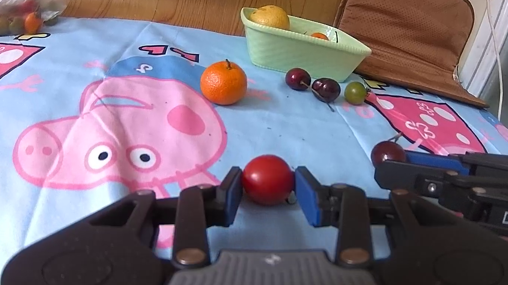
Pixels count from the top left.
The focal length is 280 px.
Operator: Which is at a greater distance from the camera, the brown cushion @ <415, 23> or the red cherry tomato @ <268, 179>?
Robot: the brown cushion
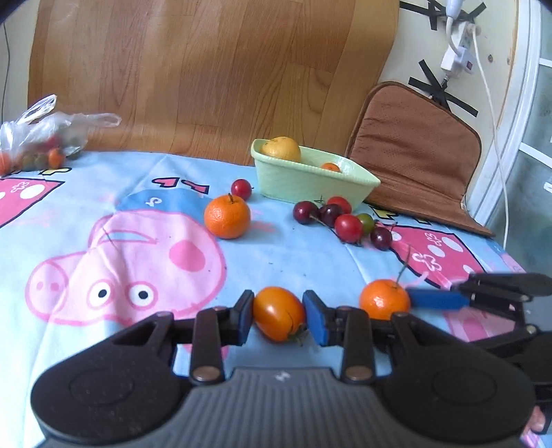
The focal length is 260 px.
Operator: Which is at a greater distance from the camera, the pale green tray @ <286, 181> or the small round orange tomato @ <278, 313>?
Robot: the pale green tray
